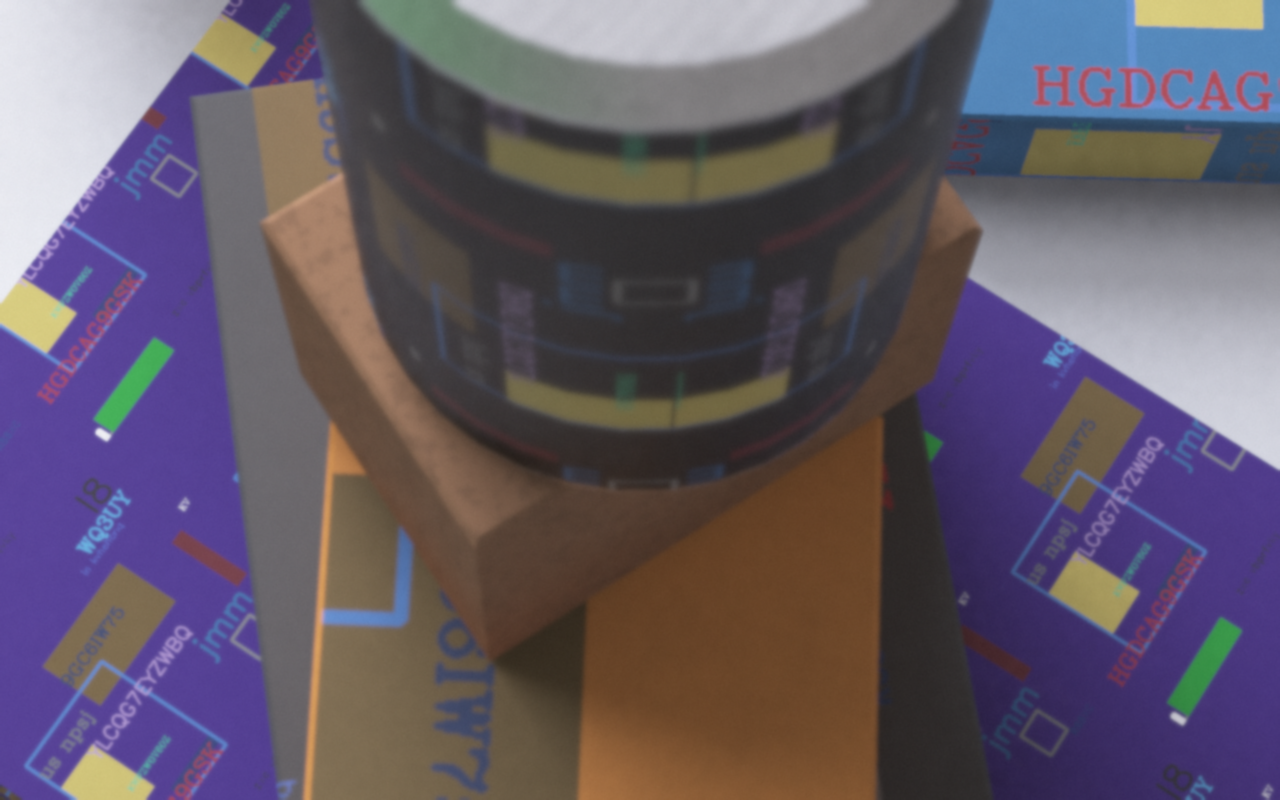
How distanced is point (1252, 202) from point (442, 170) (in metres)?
0.353

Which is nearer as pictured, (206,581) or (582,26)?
(582,26)

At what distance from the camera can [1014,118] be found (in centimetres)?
60.6

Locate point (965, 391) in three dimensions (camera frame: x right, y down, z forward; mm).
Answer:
(57, -1, 591)

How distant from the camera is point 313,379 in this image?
450 millimetres

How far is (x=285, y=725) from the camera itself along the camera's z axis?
48.0cm

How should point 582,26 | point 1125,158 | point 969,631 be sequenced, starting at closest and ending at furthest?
1. point 582,26
2. point 969,631
3. point 1125,158

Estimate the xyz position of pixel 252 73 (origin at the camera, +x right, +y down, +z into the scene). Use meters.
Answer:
(-0.070, -0.059, 0.607)

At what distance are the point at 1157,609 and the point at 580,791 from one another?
0.546 feet

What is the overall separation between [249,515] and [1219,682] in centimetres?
18.1

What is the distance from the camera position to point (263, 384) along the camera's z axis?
1.624ft

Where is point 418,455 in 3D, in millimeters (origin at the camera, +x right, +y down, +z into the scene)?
(-26, 6, 395)

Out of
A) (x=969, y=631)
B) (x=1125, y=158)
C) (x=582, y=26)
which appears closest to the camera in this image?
(x=582, y=26)

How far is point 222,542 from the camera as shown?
22.88 inches

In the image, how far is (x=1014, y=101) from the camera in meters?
0.606

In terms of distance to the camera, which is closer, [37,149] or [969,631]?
[969,631]

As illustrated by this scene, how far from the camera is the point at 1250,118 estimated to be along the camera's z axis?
0.606 meters

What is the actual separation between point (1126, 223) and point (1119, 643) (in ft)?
0.302

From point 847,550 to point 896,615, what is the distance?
1.32 inches

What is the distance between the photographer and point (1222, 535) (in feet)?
1.917

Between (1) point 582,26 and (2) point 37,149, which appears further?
(2) point 37,149

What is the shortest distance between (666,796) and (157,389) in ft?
0.579

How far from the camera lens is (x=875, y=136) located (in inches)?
11.78
